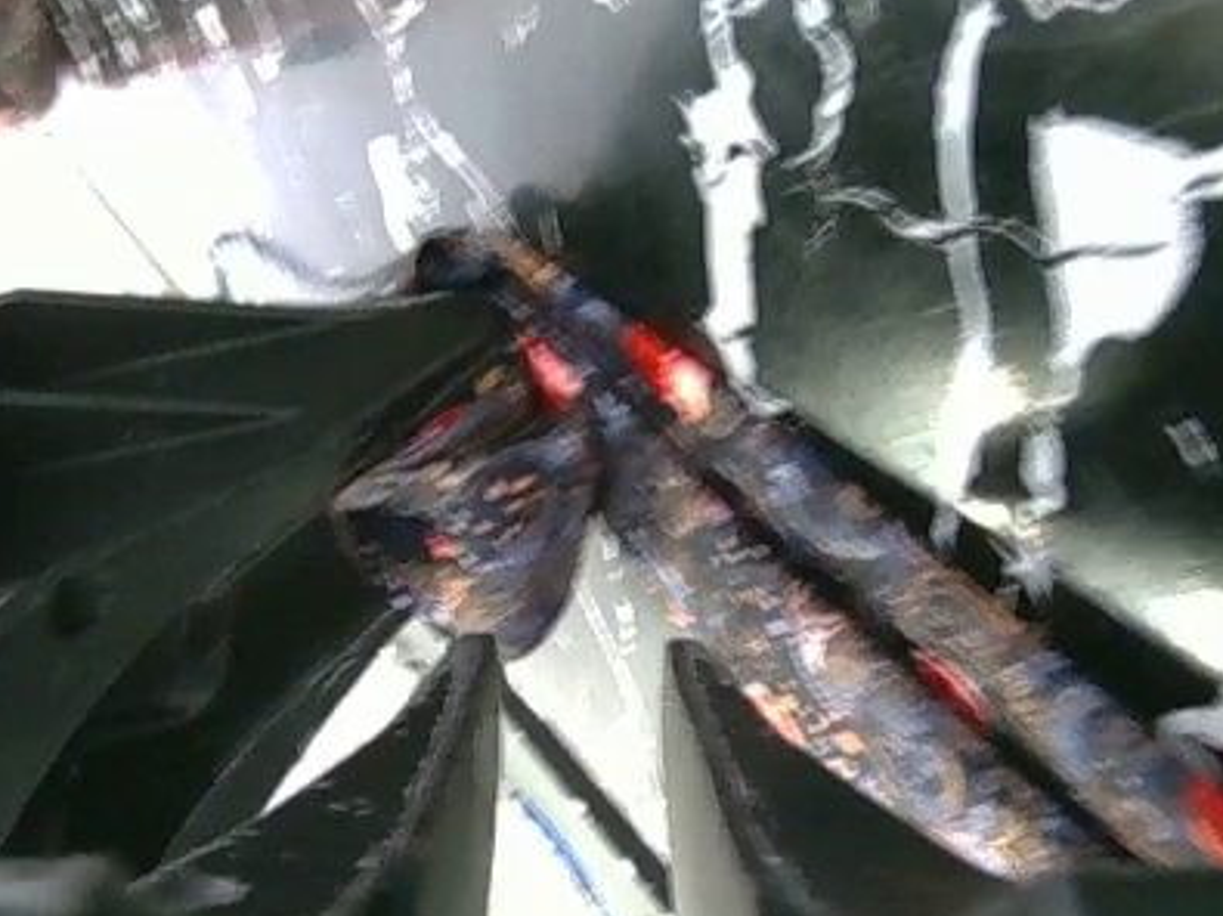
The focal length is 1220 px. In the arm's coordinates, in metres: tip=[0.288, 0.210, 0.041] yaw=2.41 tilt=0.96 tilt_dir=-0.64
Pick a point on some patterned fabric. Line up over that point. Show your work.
Patterned fabric: at (701, 484)
Going straight down, the gripper lands at: (771, 537)
Error right in the picture ≈ -0.015 m
Error up in the picture ≈ -0.004 m
Picture right, in the arm's axes = (cos(yaw), sin(yaw)) = (cos(2.41), sin(2.41)) = (-0.744, 0.668)
Picture up, in the arm's axes = (-sin(yaw), cos(yaw)) = (-0.668, -0.744)
Move = error right × picture right + error up × picture up = -0.015 × (-0.744, 0.668) + (-0.004) × (-0.668, -0.744) = (0.014, -0.007) m
Goal = tip + move = (0.288, 0.210) + (0.014, -0.007) = (0.302, 0.203) m
Distance to move = √(0.014² + (-0.007)²) = 0.016 m
Lined up before moving (within 0.02 m)? 0.016 < 0.02, so yes
